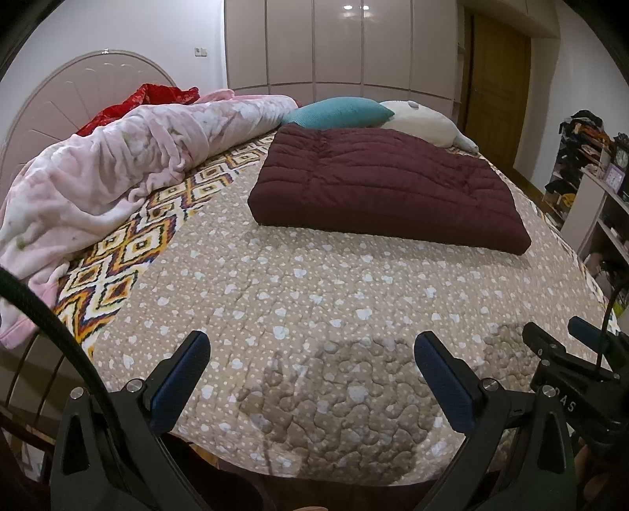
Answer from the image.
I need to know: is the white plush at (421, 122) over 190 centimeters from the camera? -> No.
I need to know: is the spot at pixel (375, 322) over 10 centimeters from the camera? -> Yes.
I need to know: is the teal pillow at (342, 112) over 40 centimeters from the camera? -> Yes.
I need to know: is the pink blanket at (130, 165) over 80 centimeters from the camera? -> No.
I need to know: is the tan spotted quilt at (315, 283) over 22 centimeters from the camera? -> Yes.
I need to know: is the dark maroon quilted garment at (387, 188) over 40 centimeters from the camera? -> No.
